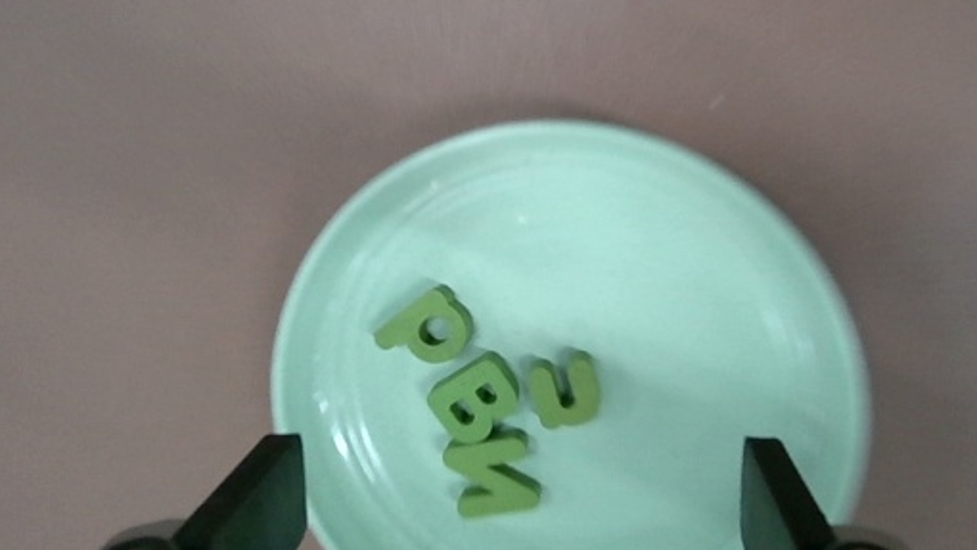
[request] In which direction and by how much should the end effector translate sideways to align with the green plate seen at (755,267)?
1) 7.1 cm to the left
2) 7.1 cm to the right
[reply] 2)
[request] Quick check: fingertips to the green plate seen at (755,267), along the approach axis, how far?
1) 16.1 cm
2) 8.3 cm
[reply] 2)
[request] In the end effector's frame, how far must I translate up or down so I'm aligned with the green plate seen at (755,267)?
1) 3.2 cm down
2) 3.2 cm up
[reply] 2)
